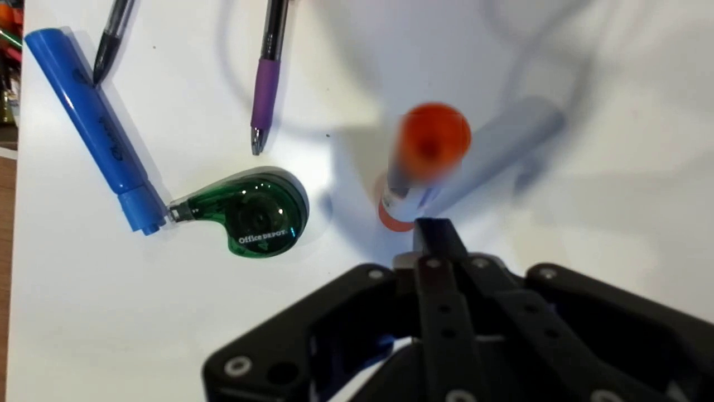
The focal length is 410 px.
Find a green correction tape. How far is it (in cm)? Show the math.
Position in the image: (265, 215)
Opposite edges: (227, 177), (257, 258)
Apparent size = √((257 − 227)² + (258 − 177)²) = 86 px
Actual size ≈ 5.3 cm
Distance = focal length × actual size ÷ apparent size = 410 × 5.3 ÷ 86 = 25.3 cm
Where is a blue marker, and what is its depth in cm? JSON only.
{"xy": [91, 126], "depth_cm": 23.4}
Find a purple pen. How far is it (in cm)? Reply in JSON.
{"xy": [266, 92], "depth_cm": 23.9}
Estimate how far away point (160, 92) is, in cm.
24.8
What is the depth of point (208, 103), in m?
0.250
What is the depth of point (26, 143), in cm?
25.5
